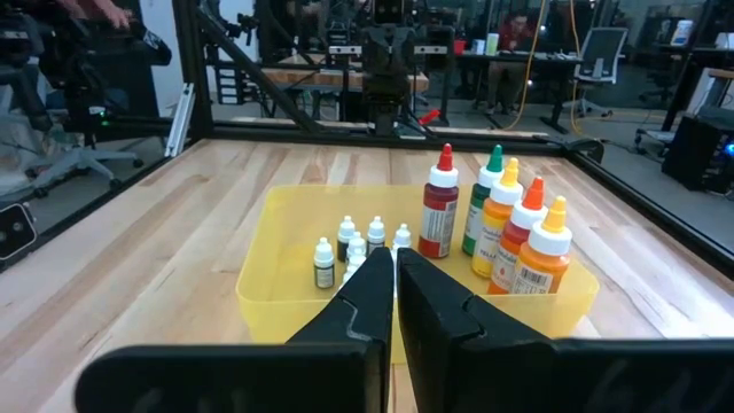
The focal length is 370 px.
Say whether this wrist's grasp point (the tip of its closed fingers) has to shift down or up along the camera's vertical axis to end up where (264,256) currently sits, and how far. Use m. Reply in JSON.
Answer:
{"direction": "down", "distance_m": 0.026}

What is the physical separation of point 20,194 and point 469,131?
2786 mm

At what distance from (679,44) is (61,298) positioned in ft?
16.799

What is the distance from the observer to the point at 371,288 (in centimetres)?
7.8

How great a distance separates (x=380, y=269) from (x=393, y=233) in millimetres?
333

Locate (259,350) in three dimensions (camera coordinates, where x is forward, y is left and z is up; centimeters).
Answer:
(3.5, 1.0, -1.4)

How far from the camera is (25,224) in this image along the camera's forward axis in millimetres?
368

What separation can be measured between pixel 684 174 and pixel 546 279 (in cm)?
370.1

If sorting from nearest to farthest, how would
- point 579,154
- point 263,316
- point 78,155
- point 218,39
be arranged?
point 263,316
point 218,39
point 579,154
point 78,155

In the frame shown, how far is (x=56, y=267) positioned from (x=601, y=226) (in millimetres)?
623

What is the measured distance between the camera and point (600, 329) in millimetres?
315

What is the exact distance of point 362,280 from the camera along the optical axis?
0.271ft

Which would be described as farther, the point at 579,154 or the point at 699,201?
the point at 699,201

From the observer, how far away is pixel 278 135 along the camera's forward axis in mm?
752

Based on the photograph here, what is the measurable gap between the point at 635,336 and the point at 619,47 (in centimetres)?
474.2

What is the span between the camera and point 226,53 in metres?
0.691

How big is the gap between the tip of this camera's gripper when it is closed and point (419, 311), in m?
0.028

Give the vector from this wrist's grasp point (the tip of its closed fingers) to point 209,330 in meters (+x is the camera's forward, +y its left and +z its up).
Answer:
(0.187, 0.134, -0.082)

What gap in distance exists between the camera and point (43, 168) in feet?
8.256

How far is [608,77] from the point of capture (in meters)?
4.104

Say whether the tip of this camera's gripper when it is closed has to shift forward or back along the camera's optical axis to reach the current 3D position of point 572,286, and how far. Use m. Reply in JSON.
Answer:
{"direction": "forward", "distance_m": 0.164}

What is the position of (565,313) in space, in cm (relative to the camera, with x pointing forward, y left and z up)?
(26.6, -14.5, -7.8)

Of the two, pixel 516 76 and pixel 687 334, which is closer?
pixel 687 334

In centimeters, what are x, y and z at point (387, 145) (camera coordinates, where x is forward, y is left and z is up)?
(75.2, -4.6, 11.9)

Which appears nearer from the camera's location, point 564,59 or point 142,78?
point 142,78

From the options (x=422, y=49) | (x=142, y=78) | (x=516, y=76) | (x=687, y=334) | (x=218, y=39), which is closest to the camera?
(x=687, y=334)

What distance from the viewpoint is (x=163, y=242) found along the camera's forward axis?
407 millimetres
